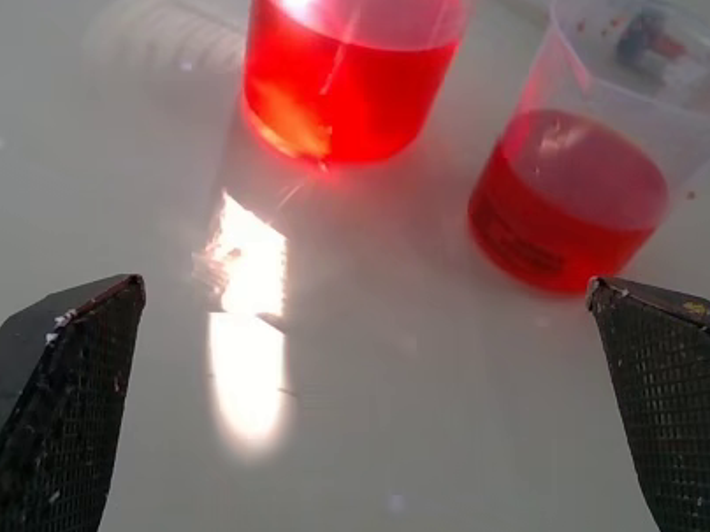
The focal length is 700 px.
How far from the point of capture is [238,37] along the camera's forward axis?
1.096 ft

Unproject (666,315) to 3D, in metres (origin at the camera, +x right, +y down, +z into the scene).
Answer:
(0.037, 0.006, 0.086)

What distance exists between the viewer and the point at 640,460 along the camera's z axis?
0.09 metres

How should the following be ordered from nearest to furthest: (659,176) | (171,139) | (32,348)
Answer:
(32,348) → (659,176) → (171,139)

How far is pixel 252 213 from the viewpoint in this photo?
0.871 ft

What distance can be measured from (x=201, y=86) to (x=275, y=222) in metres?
0.08

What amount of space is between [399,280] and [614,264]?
7.7cm

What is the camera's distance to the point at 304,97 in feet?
0.86

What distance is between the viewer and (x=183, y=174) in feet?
0.89

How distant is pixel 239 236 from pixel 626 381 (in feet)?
0.59

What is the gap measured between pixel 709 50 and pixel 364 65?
0.12 m

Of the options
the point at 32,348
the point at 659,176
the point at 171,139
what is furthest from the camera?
the point at 171,139

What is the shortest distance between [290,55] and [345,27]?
0.02 metres

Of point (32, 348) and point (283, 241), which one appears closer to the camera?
point (32, 348)

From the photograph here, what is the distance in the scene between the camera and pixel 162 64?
12.15 inches

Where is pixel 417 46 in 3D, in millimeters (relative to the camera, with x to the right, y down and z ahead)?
(22, -80, 251)

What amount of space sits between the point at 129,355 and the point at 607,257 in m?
0.20

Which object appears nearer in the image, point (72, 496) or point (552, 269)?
point (72, 496)

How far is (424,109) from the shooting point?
0.29 m

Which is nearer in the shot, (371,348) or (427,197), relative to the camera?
(371,348)

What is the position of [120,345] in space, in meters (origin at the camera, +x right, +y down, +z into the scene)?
(-0.031, 0.010, 0.090)

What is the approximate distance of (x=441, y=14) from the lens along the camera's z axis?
24.7 cm

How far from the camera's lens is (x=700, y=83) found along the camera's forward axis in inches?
9.54
